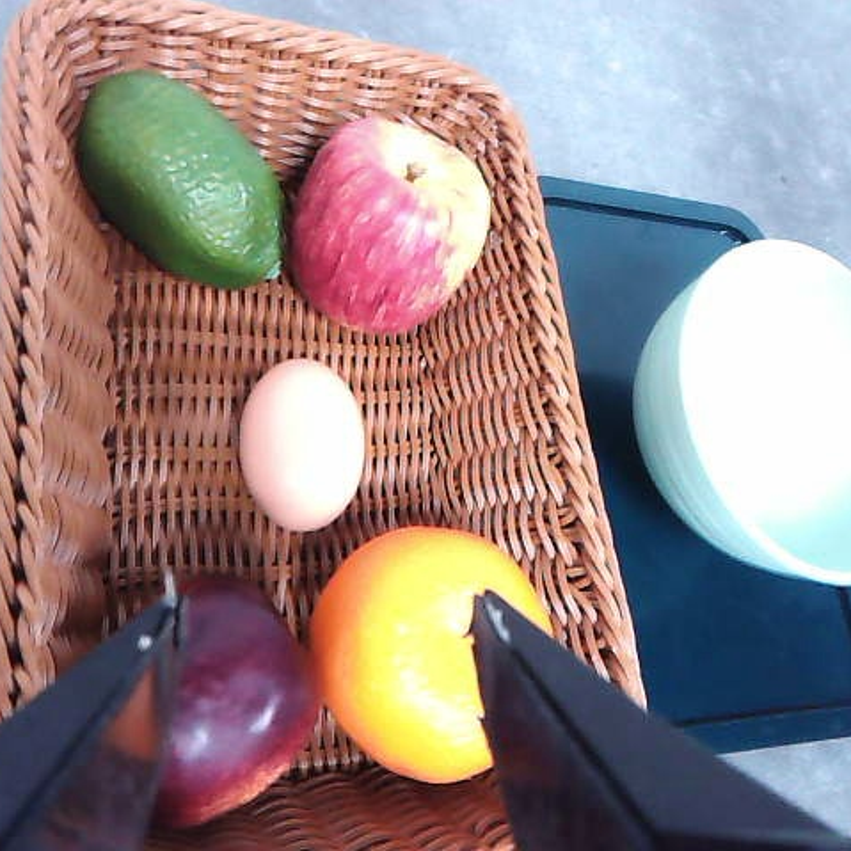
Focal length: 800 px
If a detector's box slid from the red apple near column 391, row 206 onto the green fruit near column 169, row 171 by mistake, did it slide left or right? left
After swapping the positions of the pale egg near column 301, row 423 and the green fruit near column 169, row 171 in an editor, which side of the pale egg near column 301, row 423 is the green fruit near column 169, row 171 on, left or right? right
